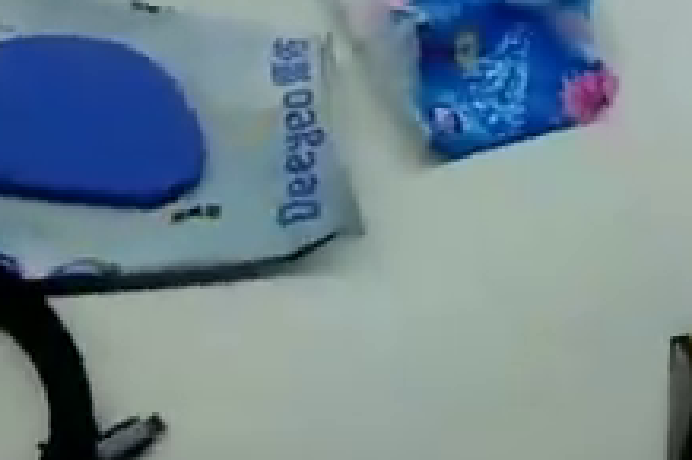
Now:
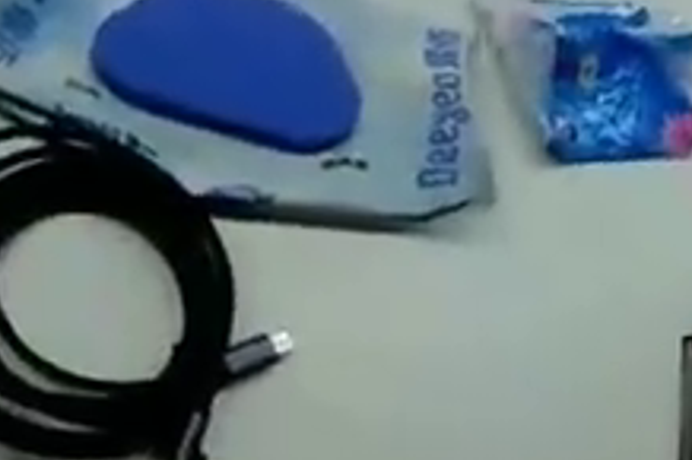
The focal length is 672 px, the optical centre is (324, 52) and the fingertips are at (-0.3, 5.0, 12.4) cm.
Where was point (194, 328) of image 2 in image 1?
[59, 423]
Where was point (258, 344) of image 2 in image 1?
[129, 427]
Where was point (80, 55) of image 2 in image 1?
out of view
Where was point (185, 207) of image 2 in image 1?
[28, 295]
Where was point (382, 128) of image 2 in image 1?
[232, 165]
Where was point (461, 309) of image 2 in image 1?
[348, 349]
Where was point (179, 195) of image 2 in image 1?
[20, 282]
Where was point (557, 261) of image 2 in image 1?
[450, 274]
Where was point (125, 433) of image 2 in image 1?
out of view
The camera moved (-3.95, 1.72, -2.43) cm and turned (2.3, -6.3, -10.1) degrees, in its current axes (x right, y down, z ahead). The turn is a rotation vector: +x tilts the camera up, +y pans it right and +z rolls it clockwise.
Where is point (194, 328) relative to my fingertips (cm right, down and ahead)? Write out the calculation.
Match in image 1: (59, 423)
Lens distortion: too large to triangulate
Depth ≈ 19.3 cm
Right of the camera ≈ -4.0 cm
Down from the camera ≈ 8.6 cm
From the fingertips = (right, down, depth) - fingertips = (-4.0, 8.6, 19.3) - (-0.3, 5.0, 12.4) = (-3.7, 3.6, 6.9) cm
Between the fingers? no
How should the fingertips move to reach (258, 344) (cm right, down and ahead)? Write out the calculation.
Match in image 1: (129, 427)
Lens distortion: too large to triangulate
Depth ≈ 20.5 cm
Right of the camera ≈ -2.1 cm
Down from the camera ≈ 9.6 cm
From the fingertips = (right, down, depth) - fingertips = (-2.1, 9.6, 20.5) - (-0.3, 5.0, 12.4) = (-1.8, 4.6, 8.1) cm
Between the fingers? no
